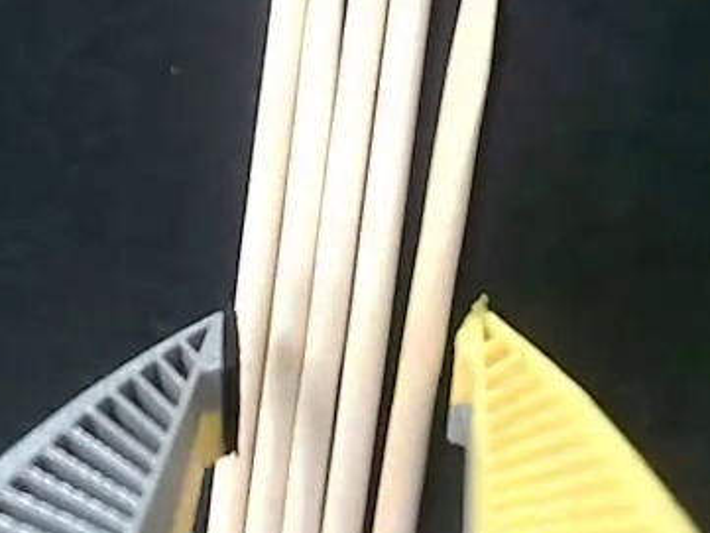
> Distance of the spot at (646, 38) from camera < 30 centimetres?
yes
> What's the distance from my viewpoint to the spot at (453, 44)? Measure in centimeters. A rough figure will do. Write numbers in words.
fourteen centimetres
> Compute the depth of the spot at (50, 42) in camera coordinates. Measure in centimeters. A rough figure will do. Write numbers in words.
fifteen centimetres
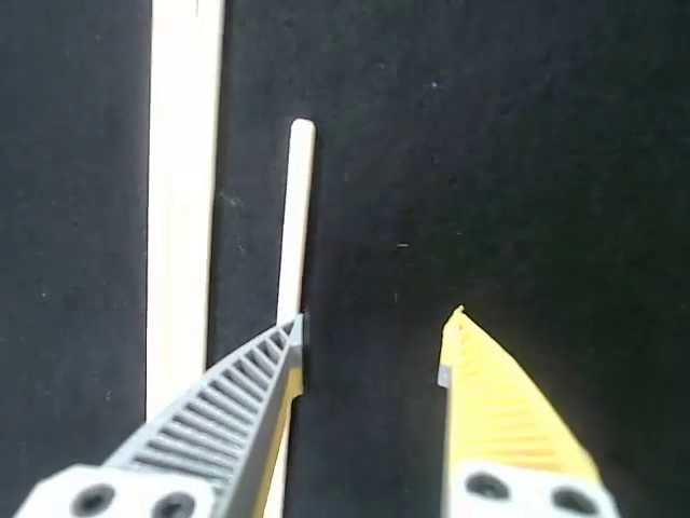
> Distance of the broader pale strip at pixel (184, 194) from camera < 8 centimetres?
no
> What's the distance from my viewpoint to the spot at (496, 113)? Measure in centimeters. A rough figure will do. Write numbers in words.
twelve centimetres
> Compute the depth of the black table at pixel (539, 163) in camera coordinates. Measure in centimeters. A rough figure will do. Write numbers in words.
twelve centimetres
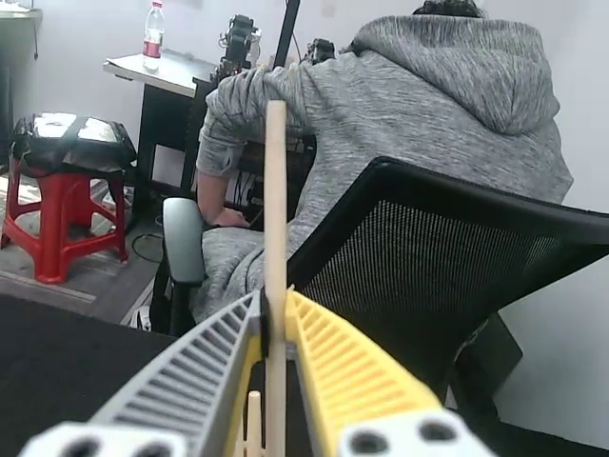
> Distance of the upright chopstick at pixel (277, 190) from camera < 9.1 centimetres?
no
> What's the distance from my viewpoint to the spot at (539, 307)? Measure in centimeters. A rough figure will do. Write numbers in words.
one hundred twenty-six centimetres
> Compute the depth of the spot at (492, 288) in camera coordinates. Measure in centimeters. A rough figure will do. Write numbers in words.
fifty-three centimetres
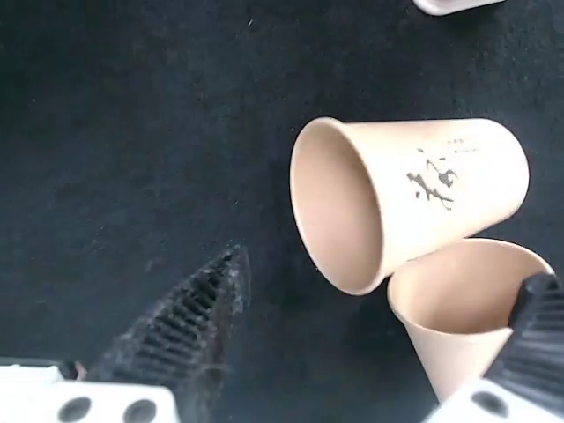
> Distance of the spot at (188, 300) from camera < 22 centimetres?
yes
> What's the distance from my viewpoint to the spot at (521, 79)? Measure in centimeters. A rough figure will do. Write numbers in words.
twenty-three centimetres
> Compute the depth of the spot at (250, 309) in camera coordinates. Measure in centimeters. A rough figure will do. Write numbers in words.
twenty-one centimetres
